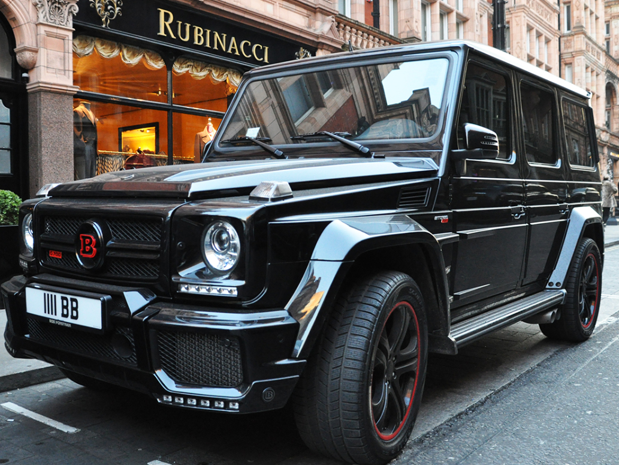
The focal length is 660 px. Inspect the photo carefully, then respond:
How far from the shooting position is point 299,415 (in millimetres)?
2809

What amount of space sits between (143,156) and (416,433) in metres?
8.37

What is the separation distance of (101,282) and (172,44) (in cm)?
914

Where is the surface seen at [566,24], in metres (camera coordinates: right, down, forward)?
(14.61, -11.78, 37.54)

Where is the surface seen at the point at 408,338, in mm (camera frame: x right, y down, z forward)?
(478, 513, 3178)

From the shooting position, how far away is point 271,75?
4.47 metres

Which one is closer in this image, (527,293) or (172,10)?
(527,293)

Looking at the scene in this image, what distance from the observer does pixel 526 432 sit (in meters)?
3.45

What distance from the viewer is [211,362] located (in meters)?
2.51

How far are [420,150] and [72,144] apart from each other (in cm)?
718

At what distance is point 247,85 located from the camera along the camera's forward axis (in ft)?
14.9

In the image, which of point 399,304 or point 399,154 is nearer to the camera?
point 399,304

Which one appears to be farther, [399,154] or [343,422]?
[399,154]

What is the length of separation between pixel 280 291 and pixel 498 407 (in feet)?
6.39

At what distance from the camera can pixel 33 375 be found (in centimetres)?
441

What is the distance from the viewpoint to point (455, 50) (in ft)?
12.7

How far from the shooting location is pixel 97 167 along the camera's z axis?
9950 mm

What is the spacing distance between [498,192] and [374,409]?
71.9 inches

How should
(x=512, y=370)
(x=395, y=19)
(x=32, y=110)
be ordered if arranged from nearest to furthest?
(x=512, y=370) < (x=32, y=110) < (x=395, y=19)

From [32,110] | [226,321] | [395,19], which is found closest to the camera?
[226,321]

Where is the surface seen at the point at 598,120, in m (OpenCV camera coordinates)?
(17.25, -6.64, 39.32)

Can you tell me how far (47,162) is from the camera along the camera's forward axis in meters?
9.13

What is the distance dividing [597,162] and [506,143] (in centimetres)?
240
